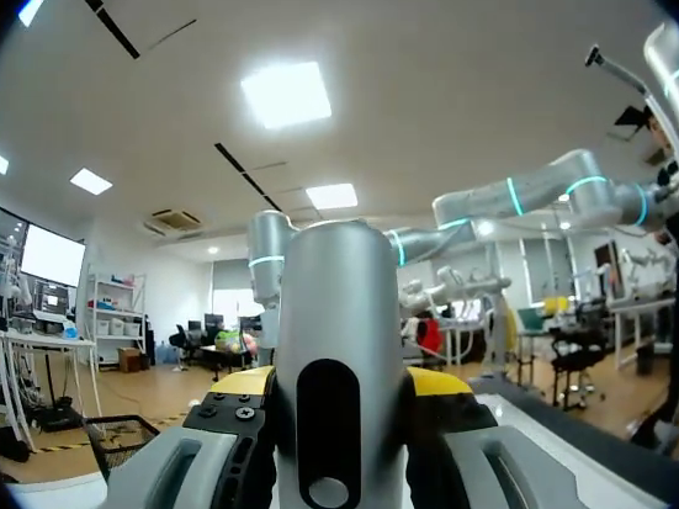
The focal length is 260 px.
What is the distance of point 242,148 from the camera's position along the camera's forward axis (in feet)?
7.779

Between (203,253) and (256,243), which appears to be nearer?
(256,243)

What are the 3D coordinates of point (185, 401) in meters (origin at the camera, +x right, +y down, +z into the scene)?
(-1.785, 1.676, 2.270)

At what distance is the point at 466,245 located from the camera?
0.637 m

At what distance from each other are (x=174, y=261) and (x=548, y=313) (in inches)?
290.65

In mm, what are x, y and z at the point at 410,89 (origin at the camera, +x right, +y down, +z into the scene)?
(566, -1332, 1739)

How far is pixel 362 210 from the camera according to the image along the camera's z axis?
3970 mm

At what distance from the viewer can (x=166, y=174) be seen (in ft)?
8.309

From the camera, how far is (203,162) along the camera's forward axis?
2465 mm

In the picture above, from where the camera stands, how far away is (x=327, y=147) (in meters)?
2.494

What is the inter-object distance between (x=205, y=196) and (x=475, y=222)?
3.440 metres

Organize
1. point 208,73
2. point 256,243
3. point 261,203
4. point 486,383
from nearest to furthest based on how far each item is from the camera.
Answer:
point 256,243 → point 486,383 → point 208,73 → point 261,203

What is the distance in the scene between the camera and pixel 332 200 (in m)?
3.597

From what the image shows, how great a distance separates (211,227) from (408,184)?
3351 mm

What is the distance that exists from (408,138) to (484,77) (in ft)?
3.389

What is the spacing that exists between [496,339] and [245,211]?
143.05 inches

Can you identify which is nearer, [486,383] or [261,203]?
[486,383]

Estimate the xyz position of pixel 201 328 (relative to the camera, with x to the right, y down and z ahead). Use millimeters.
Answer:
(-3075, 1630, 5066)

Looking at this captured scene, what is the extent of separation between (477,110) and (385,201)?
199.0 centimetres

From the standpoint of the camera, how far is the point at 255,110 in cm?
189.3

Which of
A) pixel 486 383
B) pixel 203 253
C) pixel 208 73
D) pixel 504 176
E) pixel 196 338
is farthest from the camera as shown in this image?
pixel 203 253

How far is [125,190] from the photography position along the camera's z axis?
8.600 feet
